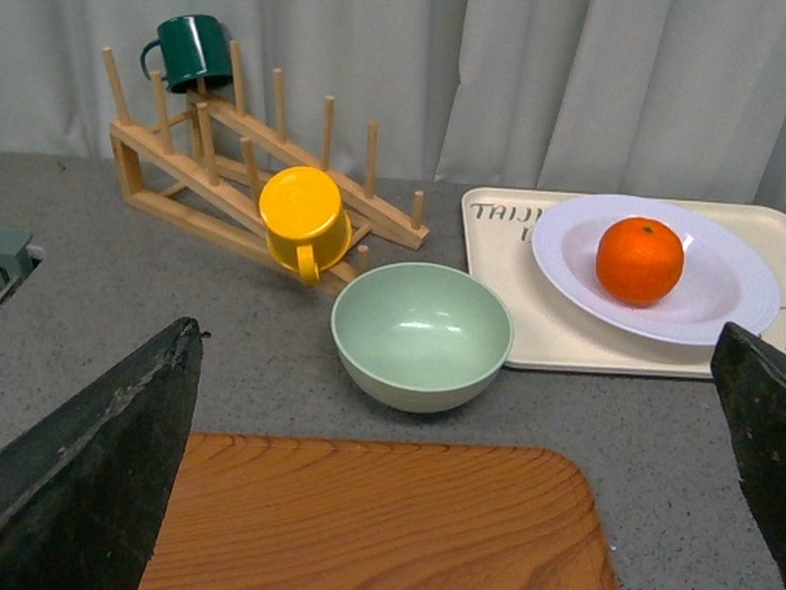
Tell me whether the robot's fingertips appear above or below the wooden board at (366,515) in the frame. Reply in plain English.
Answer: The robot's fingertips appear above the wooden board at (366,515) in the frame.
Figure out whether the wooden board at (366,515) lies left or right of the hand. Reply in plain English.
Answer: To line up with the wooden board at (366,515), the gripper must shift left.
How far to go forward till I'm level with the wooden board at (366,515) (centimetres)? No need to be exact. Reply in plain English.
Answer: Looking down the gripper's axis, the fingertips are behind the wooden board at (366,515) by 16 cm.
